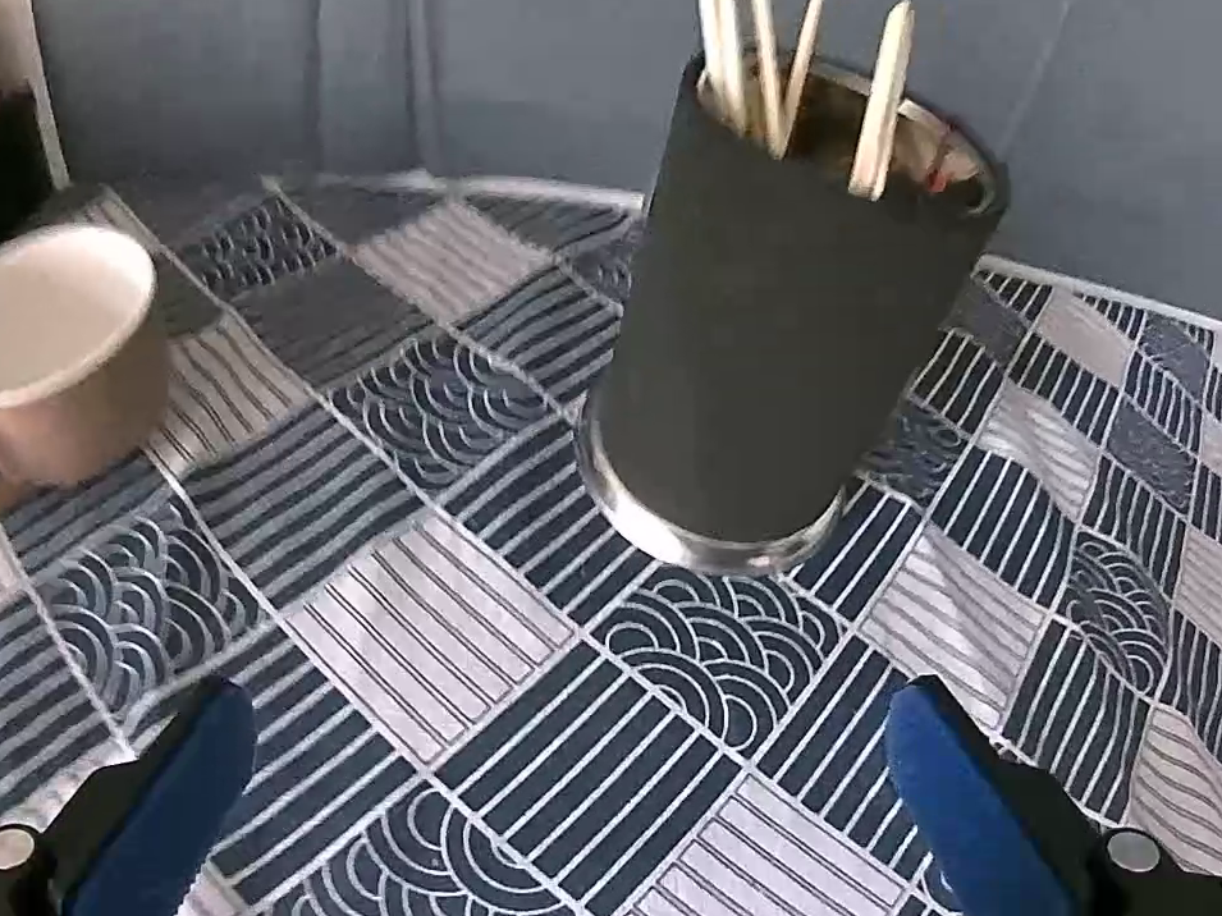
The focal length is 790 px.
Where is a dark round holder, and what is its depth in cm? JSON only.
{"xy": [786, 308], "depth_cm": 21.2}
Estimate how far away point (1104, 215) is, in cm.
43.6
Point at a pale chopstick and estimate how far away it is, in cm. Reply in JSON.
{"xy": [764, 14], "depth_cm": 22.0}
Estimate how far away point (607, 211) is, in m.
0.441
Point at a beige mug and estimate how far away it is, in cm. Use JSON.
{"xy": [46, 355], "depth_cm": 26.7}
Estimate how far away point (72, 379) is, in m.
0.226
